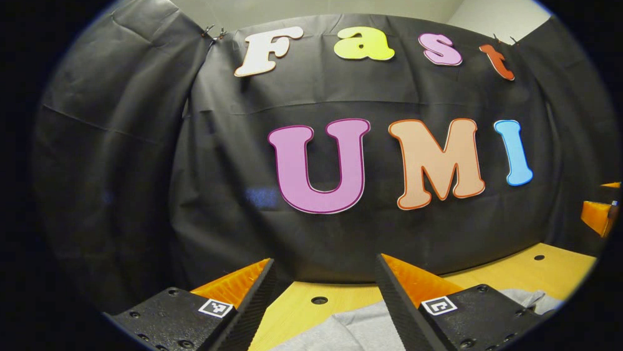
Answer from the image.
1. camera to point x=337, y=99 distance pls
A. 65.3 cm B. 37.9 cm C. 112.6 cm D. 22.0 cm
A.
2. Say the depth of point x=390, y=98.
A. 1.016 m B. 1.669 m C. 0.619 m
C.
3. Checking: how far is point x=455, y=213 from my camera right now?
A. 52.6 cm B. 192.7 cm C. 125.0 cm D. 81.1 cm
A.
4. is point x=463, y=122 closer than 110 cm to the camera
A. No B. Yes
B.
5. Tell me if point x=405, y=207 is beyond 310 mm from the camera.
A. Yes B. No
A.
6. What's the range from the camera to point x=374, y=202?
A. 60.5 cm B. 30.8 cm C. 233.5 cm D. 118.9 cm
A.
